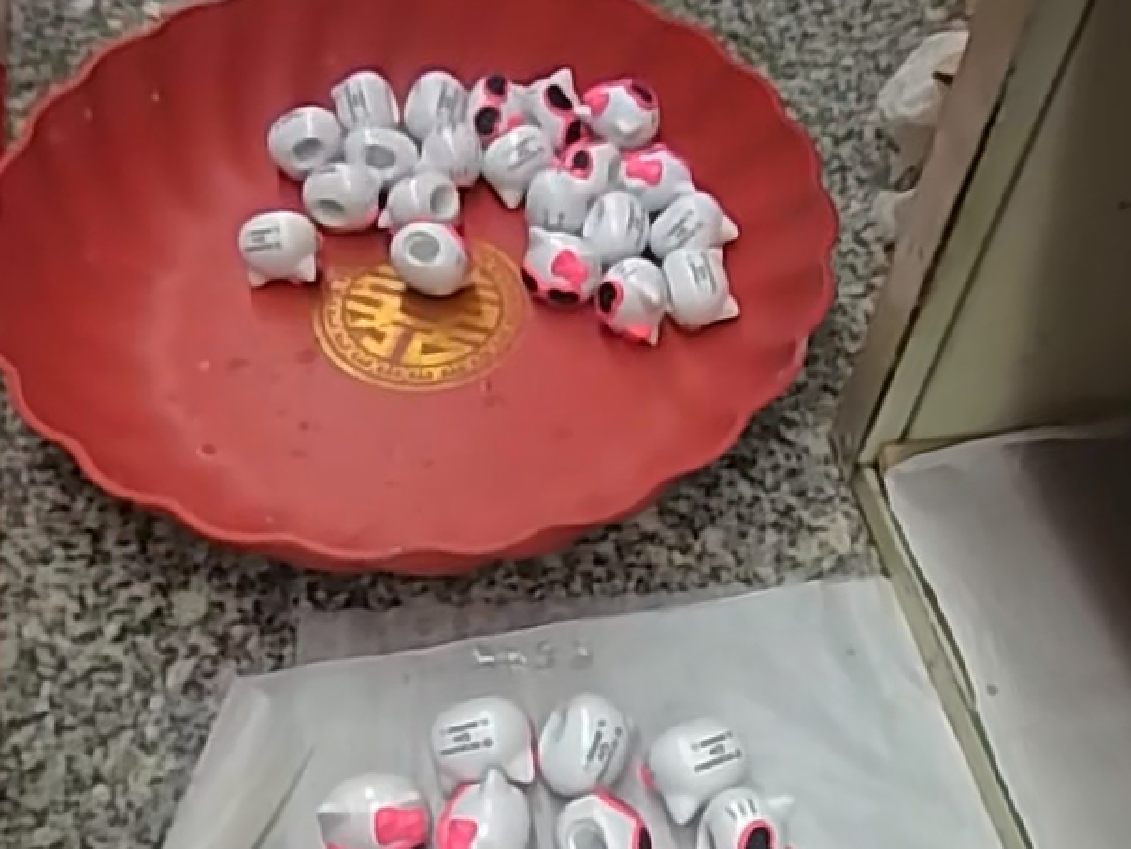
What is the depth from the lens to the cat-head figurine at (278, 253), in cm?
38.0
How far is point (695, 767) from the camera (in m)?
0.277
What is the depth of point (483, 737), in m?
0.280
